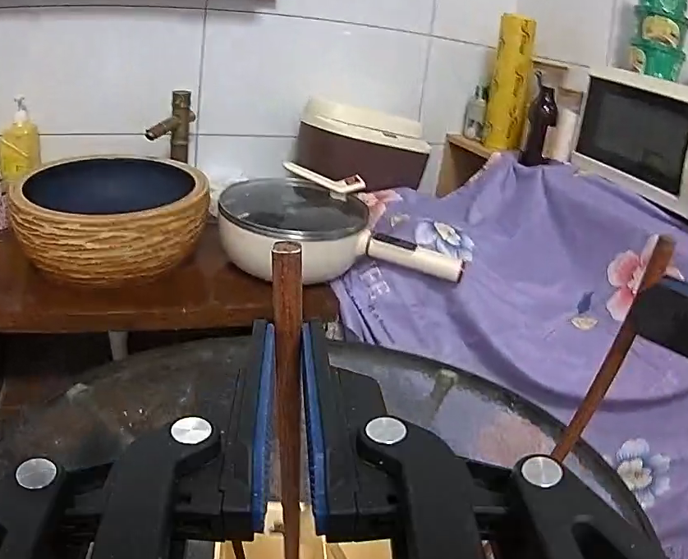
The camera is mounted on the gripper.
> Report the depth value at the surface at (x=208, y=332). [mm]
832 mm
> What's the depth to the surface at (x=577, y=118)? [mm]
1070 mm
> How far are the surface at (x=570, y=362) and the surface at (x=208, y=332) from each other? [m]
0.627 m
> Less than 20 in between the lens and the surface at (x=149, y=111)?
nope
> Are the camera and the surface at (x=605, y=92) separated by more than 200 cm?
nope
